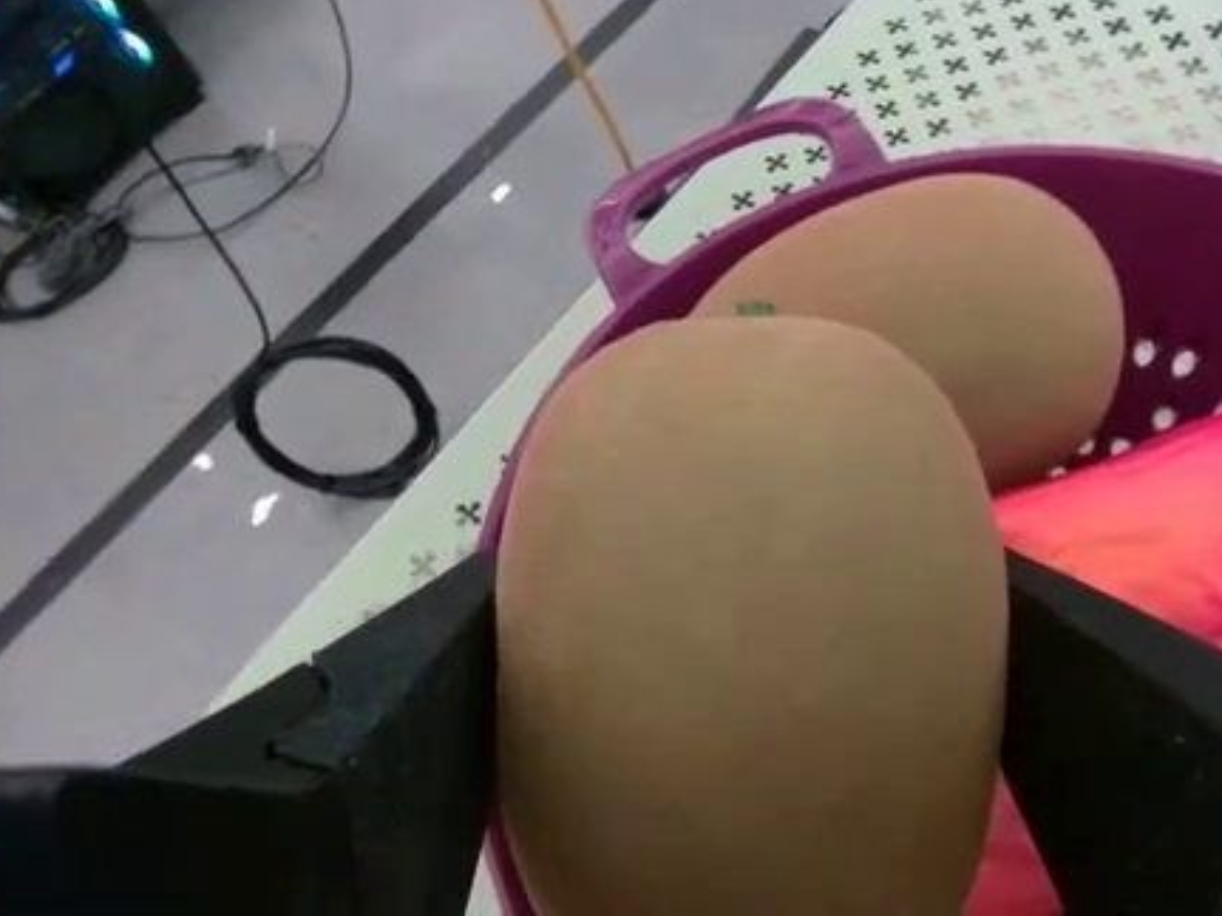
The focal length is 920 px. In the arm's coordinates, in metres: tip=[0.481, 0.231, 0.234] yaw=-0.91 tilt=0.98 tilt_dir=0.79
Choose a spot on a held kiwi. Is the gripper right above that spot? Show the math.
Held kiwi: at (755, 633)
Where the gripper would land: (732, 574)
Gap right in the image ~ 0.005 m
Gap up in the image ~ -0.020 m
Image right, in the arm's axes = (cos(yaw), sin(yaw)) = (cos(-0.91), sin(-0.91)) = (0.614, -0.790)
Image up, in the arm's axes = (-sin(yaw), cos(yaw)) = (0.790, 0.614)
Move = gap right * image right + gap up * image up = 0.005 * (0.614, -0.790) + (-0.020) * (0.790, 0.614) = (-0.013, -0.016) m
Goal = tip + move = (0.481, 0.231) + (-0.013, -0.016) = (0.468, 0.215) m
Distance to move = sqrt((-0.013)**2 + (-0.016)**2) = 0.021 m
Lined up (within 0.02 m)? 0.021 >= 0.02, so no
